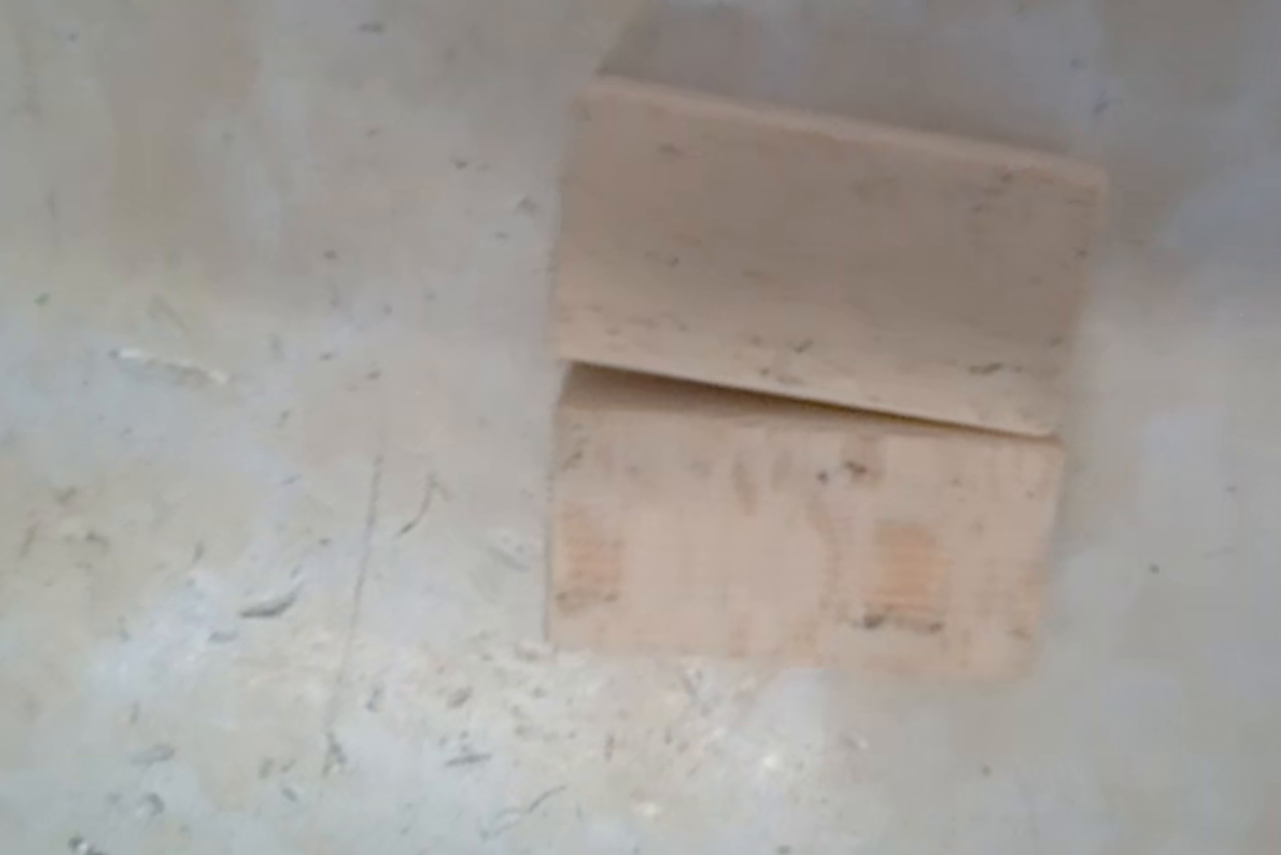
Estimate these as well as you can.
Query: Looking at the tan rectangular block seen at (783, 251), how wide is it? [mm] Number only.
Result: 29
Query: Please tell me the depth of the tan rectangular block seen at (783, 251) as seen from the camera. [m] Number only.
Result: 0.128
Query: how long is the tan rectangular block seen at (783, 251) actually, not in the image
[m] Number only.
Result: 0.057
